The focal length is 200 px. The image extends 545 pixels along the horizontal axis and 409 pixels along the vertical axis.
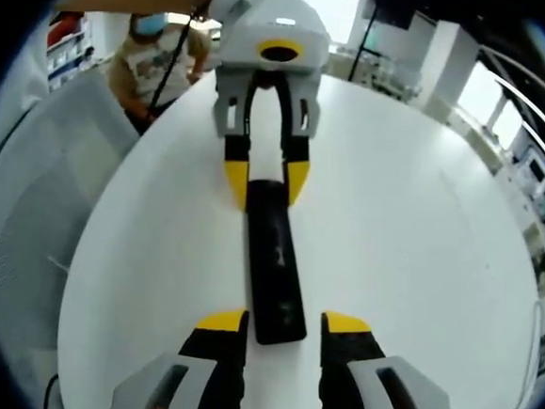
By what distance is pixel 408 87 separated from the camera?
1.982m

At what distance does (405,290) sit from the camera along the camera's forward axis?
0.158 m

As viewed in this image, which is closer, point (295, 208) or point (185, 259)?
point (185, 259)

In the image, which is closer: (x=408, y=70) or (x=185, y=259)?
(x=185, y=259)

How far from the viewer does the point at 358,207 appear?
217 mm

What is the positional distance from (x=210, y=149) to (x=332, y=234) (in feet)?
0.605

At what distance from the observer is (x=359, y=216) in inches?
8.24

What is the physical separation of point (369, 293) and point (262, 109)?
1.090 ft

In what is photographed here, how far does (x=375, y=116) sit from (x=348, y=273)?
0.417 m

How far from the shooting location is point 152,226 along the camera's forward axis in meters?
0.172

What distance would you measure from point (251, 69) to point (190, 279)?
18.0cm

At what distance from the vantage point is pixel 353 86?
1.816 ft

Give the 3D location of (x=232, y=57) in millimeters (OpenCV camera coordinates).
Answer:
(-30, -105, 111)

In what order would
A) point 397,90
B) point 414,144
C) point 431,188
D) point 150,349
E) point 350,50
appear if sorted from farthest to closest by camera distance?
point 397,90
point 350,50
point 414,144
point 431,188
point 150,349

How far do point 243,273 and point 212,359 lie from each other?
0.347ft

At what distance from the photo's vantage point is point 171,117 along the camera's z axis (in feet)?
0.977

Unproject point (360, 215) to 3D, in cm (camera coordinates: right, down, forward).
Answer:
(10.0, 1.2, 21.0)

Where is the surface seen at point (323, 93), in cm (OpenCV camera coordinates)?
(12.7, -28.8, 44.4)

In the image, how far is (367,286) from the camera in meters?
0.160

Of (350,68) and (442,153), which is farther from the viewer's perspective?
(350,68)

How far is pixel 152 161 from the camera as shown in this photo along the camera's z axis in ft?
0.747

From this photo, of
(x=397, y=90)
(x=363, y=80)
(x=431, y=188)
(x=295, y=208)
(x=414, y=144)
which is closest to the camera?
(x=295, y=208)

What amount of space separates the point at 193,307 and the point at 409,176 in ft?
1.161
